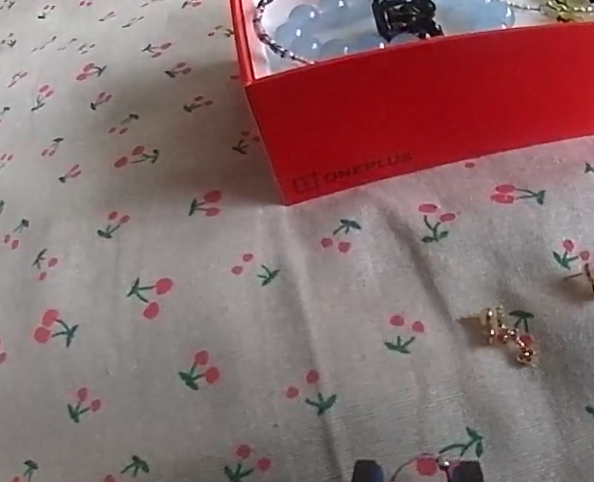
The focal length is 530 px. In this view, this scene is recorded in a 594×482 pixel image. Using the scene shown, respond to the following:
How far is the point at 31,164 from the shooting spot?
22.5 centimetres

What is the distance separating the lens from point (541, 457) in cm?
11.5

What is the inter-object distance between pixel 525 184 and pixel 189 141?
0.126m

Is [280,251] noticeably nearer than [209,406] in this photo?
No

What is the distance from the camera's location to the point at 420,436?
125 millimetres

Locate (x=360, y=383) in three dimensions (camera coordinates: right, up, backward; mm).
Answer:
(16, -38, -135)

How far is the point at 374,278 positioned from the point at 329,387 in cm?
3.7

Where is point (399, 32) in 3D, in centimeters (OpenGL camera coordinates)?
(2.9, 6.8, -15.9)

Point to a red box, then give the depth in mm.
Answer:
[487, 92], 155 mm

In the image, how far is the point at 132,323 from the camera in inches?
6.19

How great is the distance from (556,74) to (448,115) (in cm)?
3.9

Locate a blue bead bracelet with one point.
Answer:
[333,18]

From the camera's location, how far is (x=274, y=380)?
13.9 centimetres

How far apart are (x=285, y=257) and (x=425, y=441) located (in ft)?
0.232

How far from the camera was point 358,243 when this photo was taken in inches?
6.42

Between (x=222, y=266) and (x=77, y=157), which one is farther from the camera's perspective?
(x=77, y=157)

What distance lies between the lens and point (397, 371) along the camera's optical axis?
0.136 meters

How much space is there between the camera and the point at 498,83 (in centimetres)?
15.2
